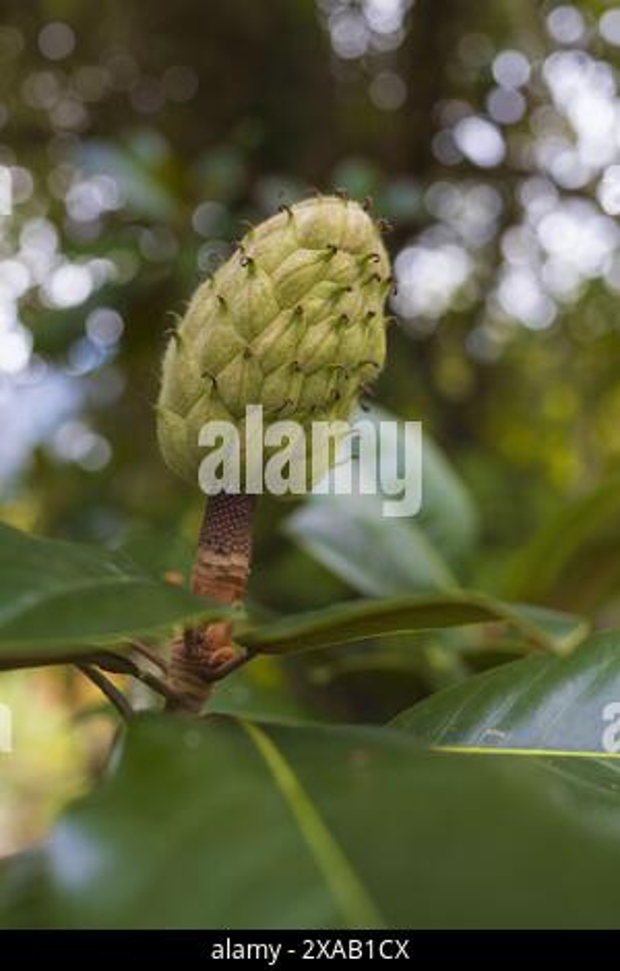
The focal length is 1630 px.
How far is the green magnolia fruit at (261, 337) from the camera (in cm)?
33.0
